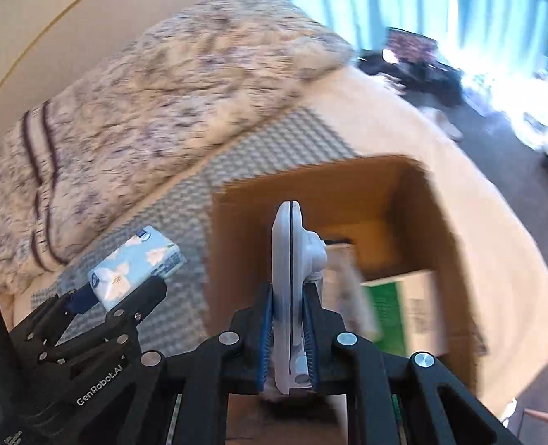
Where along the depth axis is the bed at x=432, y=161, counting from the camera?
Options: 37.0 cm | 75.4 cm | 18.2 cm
37.0 cm
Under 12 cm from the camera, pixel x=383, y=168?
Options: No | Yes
No
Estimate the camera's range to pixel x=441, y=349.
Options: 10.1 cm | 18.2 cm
18.2 cm
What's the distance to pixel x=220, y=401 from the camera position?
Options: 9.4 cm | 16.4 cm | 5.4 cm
5.4 cm
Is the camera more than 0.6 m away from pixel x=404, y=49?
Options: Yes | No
Yes
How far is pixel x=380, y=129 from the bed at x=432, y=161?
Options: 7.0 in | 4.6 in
4.6 in
